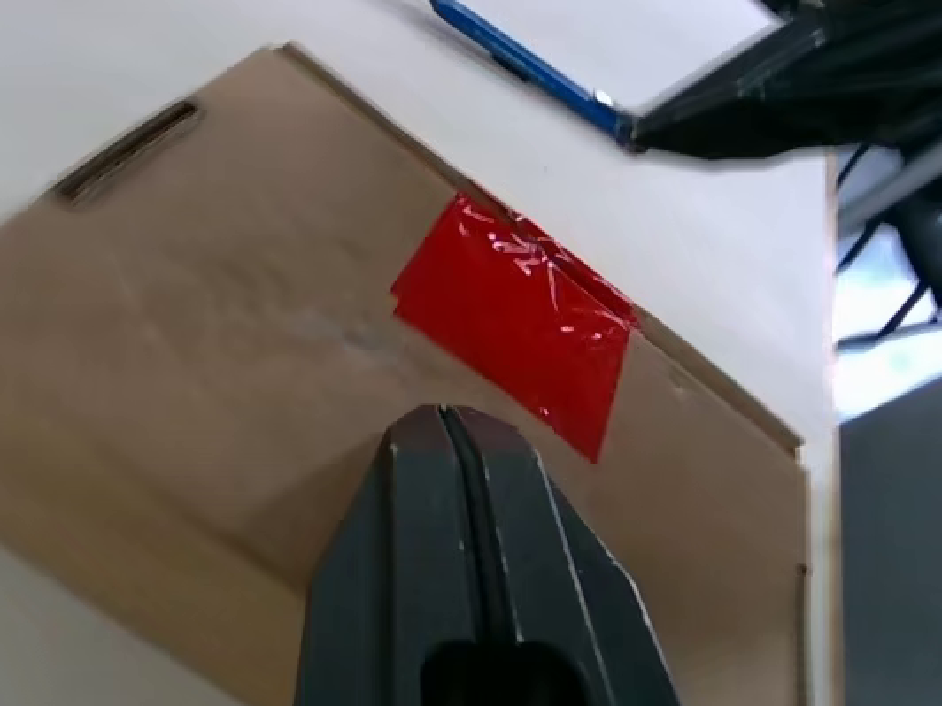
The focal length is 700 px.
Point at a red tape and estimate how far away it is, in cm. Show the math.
Pixel: (489, 285)
Opposite edges: (426, 241), (617, 383)
Apparent size = sqrt((617 - 426)^2 + (383 - 241)^2) = 238 px
Physical size: about 4.4 cm
Depth = focal length * physical size / apparent size = 700 * 4.4 / 238 = 12.9 cm
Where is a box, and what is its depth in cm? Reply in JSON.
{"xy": [151, 383], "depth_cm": 9.0}
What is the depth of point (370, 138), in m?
0.14
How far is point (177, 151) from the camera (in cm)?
11.4
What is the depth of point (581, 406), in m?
0.12
